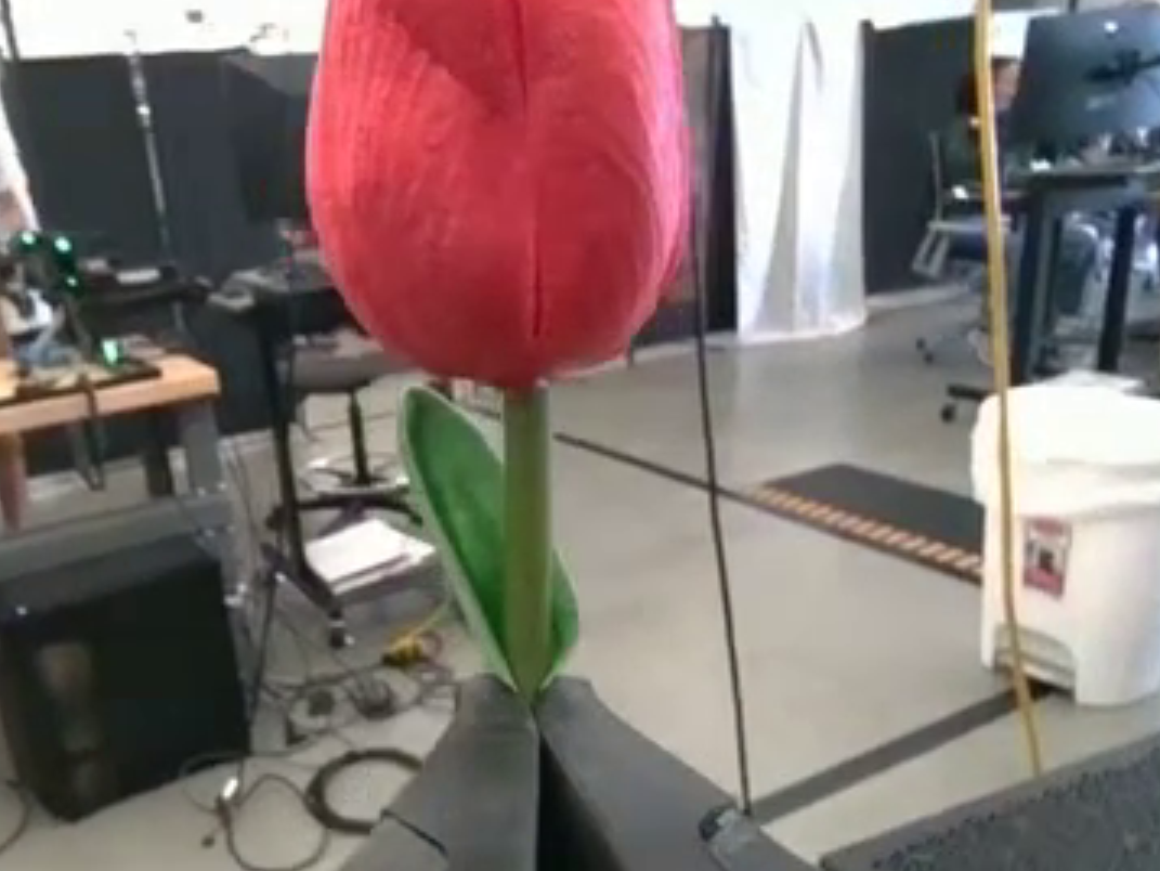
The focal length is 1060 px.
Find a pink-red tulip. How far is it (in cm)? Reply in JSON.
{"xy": [498, 131], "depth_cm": 9.0}
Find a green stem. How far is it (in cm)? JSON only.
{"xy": [528, 404], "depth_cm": 10.2}
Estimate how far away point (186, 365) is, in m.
2.422
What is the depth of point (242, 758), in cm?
240.0
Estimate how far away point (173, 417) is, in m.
2.472
